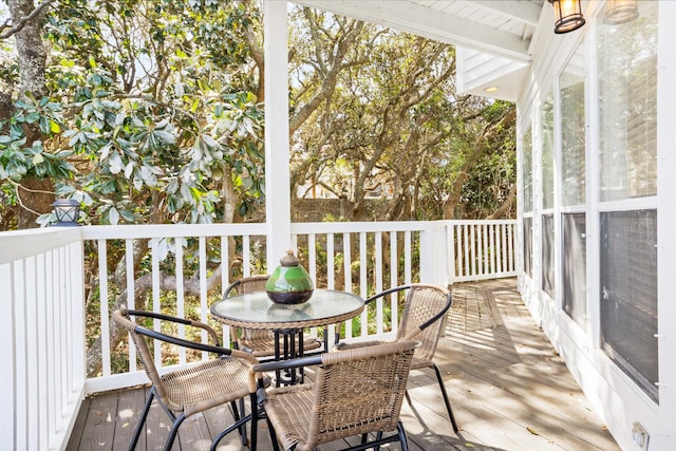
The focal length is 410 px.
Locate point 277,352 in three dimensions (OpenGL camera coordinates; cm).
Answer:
(-31, -66, -214)

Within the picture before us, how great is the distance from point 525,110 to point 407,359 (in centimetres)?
485

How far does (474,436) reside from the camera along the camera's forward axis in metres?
2.13

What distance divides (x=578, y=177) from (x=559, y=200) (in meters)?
0.57

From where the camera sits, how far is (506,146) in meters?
8.09

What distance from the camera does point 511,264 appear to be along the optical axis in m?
7.30

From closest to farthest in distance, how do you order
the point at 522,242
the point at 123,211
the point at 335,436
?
the point at 335,436
the point at 123,211
the point at 522,242

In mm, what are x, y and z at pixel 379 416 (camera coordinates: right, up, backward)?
(144, -661, -1433)

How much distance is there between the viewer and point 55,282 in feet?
6.75

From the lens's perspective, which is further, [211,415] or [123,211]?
[123,211]

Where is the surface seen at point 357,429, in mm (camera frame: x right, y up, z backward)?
(66, -688, -1398)

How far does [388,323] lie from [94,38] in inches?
213

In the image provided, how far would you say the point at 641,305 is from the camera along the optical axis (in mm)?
1847

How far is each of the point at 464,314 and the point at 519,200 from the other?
7.12 ft

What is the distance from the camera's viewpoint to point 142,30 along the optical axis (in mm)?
5770

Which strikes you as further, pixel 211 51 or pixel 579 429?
pixel 211 51

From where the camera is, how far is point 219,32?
4773mm

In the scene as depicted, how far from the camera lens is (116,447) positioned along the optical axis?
81.7 inches

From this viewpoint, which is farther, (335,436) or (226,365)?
(226,365)

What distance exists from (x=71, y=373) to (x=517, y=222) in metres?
6.08

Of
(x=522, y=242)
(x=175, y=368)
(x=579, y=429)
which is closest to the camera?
(x=579, y=429)

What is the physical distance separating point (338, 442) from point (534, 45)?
13.6ft

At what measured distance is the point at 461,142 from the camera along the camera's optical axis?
783cm
